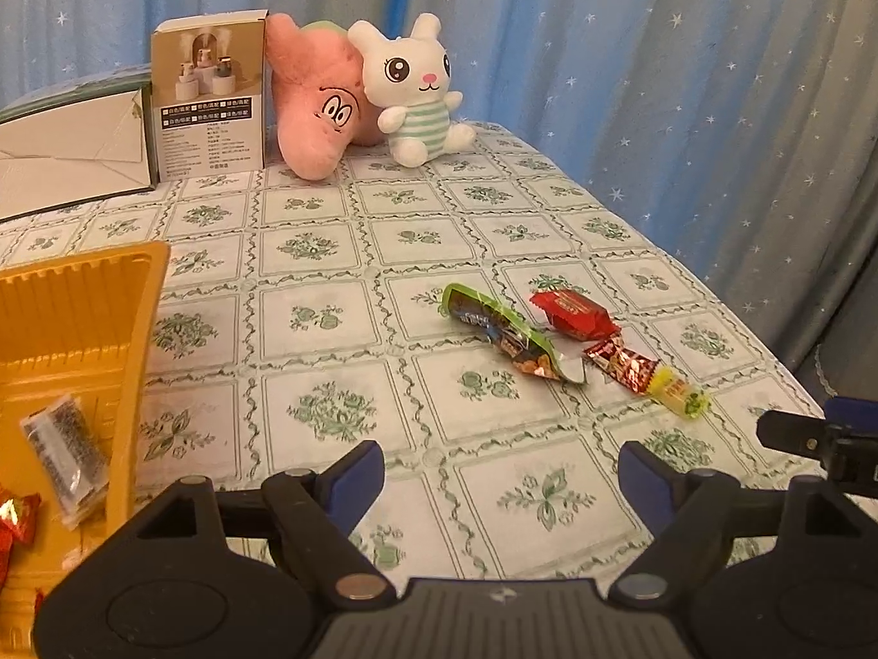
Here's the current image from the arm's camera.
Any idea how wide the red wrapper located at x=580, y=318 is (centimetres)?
3.1 centimetres.

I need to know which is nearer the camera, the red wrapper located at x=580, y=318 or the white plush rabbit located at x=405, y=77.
The red wrapper.

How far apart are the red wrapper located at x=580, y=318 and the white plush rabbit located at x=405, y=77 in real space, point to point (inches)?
13.7 inches.

